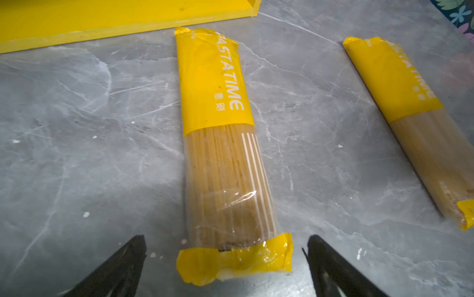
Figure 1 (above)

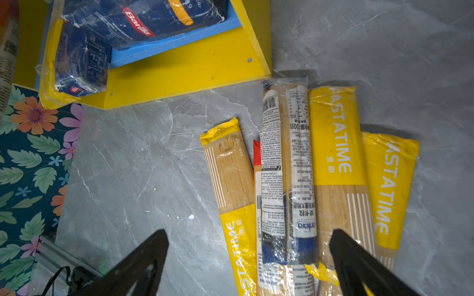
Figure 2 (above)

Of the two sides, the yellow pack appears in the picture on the right.
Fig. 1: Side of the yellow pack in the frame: right.
